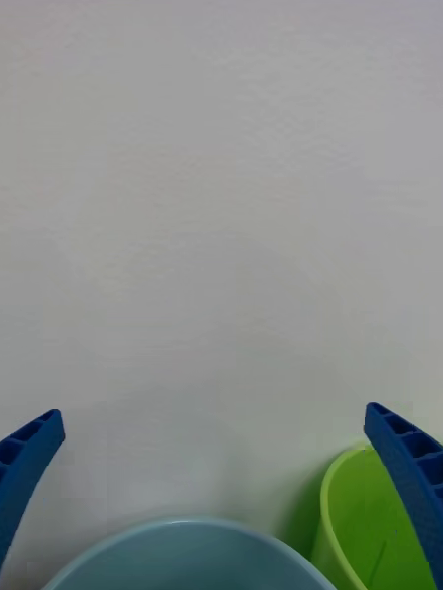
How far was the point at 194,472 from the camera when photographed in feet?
0.77

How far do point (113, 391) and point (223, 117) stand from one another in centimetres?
13.7

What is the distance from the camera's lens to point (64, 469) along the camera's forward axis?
0.648 feet

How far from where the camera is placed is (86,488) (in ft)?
0.68

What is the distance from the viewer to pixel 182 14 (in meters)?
0.16

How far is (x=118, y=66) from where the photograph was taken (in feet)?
0.51

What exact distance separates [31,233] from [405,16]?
0.20 meters

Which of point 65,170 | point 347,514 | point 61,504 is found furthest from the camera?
point 347,514

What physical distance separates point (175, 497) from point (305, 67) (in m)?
0.24

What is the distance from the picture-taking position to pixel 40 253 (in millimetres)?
160

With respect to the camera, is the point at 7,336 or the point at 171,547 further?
the point at 171,547

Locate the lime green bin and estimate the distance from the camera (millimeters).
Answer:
[366, 531], 317 millimeters

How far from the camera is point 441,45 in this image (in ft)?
0.68

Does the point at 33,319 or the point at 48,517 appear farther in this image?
the point at 48,517

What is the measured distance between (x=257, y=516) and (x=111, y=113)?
265mm

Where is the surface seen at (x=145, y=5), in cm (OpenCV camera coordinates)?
(-2.9, -11.0, 15.2)

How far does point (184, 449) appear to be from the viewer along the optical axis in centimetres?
22.4

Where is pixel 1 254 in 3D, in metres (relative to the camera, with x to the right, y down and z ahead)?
(-0.087, -0.016, 0.155)
